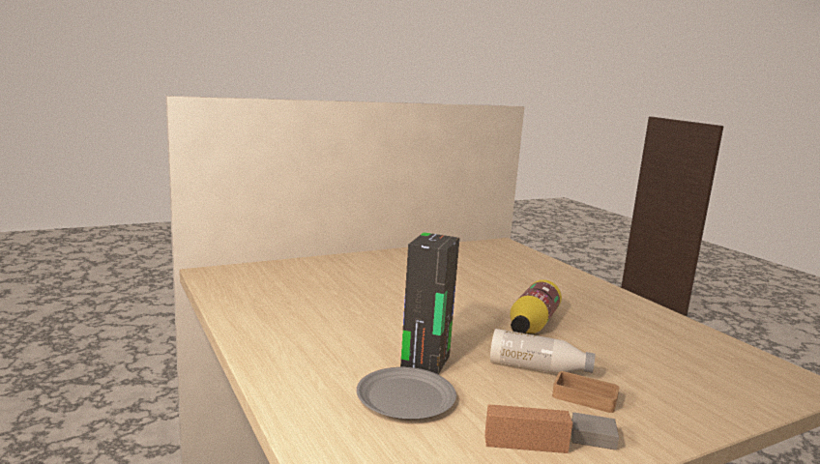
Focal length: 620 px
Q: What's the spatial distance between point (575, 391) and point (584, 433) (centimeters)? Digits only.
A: 10.1
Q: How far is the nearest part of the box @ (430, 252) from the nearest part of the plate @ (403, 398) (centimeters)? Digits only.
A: 0.7
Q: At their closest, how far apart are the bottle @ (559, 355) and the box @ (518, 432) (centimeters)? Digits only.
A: 16.0
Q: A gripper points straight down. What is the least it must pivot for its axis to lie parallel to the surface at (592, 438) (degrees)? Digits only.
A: 0
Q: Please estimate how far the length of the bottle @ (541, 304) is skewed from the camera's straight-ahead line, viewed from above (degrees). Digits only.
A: 25
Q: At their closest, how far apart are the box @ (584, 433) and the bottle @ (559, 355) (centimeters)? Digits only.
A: 12.0
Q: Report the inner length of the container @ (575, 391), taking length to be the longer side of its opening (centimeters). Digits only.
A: 7.9
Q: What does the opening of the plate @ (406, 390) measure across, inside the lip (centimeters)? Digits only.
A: 13.1
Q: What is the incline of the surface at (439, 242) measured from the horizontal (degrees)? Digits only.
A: 0
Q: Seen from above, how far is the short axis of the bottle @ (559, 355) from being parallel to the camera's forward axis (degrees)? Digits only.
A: 16
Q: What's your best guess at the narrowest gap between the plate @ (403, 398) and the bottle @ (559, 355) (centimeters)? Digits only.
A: 9.7
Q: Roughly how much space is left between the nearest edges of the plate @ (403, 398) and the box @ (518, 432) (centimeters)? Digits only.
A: 5.8
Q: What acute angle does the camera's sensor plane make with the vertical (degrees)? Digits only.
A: 15
